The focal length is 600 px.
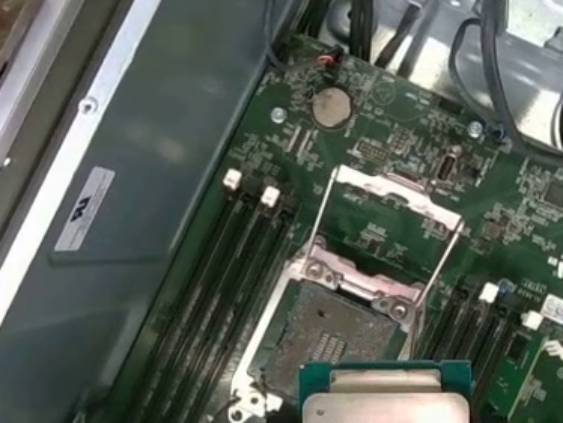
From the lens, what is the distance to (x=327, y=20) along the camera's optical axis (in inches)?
12.87

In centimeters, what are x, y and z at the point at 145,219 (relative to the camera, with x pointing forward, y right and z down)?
(25.9, -5.6, 0.3)

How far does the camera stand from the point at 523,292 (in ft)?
0.944

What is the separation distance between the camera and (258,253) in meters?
0.305

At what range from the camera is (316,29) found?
0.325 metres

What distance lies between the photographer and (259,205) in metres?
0.299

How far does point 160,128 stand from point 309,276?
0.356ft

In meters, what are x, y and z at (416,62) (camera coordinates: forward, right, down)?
(0.316, 0.073, -0.081)

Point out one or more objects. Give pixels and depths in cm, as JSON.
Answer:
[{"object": "cpu cover", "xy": [413, 197], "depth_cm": 29.7}]

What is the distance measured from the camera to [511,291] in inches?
10.76

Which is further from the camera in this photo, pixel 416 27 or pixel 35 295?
pixel 416 27

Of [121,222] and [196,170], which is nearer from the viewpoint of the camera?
[121,222]

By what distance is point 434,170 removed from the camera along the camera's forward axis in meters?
0.297

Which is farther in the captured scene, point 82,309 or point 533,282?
point 533,282

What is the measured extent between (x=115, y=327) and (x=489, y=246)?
0.186 metres

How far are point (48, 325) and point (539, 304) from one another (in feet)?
0.723

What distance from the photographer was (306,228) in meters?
0.305

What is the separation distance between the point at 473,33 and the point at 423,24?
0.027 metres
